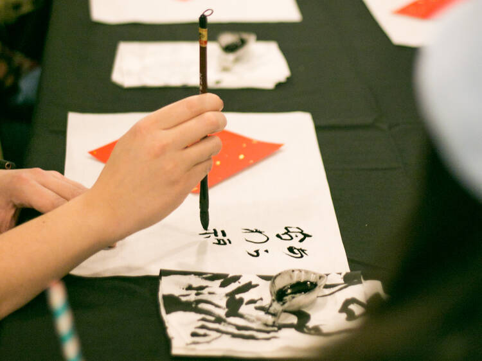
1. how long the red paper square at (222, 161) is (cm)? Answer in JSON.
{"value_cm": 24.7}
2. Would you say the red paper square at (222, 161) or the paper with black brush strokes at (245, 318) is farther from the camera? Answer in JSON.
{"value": "red paper square"}
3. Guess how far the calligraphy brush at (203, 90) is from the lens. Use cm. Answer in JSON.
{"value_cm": 80.3}
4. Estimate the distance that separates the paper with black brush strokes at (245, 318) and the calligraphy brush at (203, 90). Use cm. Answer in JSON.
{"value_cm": 24.2}
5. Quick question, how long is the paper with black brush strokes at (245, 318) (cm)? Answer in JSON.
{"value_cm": 21.9}
